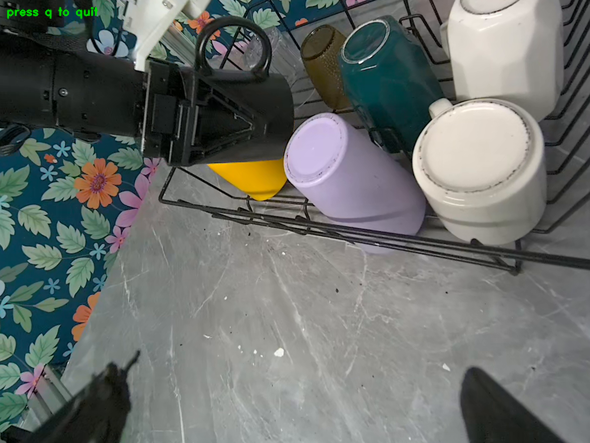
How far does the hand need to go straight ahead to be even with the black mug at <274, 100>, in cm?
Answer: about 24.1 cm
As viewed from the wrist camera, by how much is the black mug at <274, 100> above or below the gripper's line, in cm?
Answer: up: 1.9 cm
